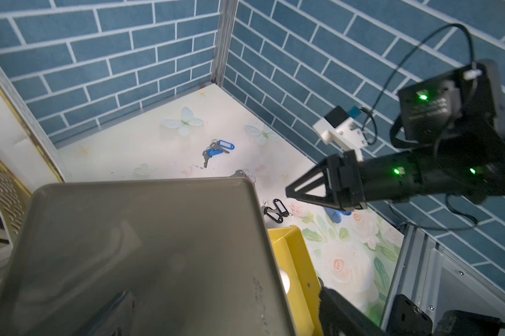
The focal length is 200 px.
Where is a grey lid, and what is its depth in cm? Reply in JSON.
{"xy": [149, 259], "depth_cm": 16.0}
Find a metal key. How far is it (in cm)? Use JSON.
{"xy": [215, 146], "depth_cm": 52.2}
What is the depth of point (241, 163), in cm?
51.2
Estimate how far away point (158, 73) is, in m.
0.536
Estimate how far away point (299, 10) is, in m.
0.467
